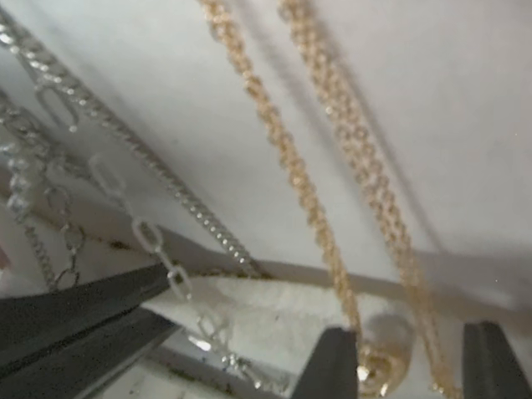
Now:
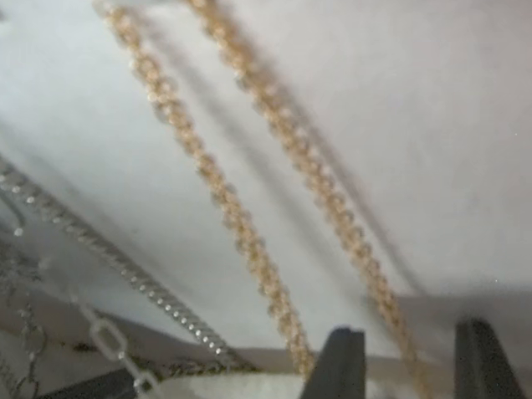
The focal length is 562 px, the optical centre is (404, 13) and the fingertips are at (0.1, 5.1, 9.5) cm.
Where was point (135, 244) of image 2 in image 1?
[172, 155]
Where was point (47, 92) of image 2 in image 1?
[105, 4]
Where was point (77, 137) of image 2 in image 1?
[128, 49]
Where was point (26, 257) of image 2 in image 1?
[74, 155]
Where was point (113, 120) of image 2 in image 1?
[163, 36]
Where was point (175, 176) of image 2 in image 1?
[216, 94]
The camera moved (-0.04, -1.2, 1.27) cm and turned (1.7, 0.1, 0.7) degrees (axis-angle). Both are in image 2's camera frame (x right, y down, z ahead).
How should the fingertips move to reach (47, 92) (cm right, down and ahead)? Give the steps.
In image 1: (105, 4)
Lens distortion: small, but non-square pixels can throw off triangulation
Depth by eye ~ 7.6 cm
Right of the camera = (x - centre x) * depth / focal length = (47 - 404) * 7.6 / 562 = -4.8 cm
Down from the camera = (y - centre y) * depth / focal length = (92 - 13) * 7.6 / 562 = 1.1 cm
From the fingertips = (right, down, depth) - fingertips = (-4.8, 1.1, 7.6) - (0.1, 5.1, 9.5) = (-4.9, -4.0, -1.9) cm
Between the fingers? no
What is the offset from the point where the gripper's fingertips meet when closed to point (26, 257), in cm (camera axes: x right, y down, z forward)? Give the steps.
In image 1: (74, 155)
Lens distortion: small
Without the rotation = (74, 155) rotated by (-1.7, -0.1, -0.7) degrees = (72, 177)
Disparity in y = 177 - 257 = -80 px
Pixels from centre = 177 - 13 = 164 px
Depth = (focal length * move down - pixels from centre * move ahead) / disparity = (562 * (-1.2) - 164 * 1.27) / (-80) = (-674.4 - 208.28) / (-80) = -882.68 / (-80) = 11.0 cm
Right of the camera ~ -7.4 cm
Down from the camera ~ 4.4 cm
From the fingertips = (right, down, depth) - fingertips = (-7.4, 4.4, 11.0) - (0.1, 5.1, 9.5) = (-7.5, -0.7, 1.5) cm
Between the fingers? no
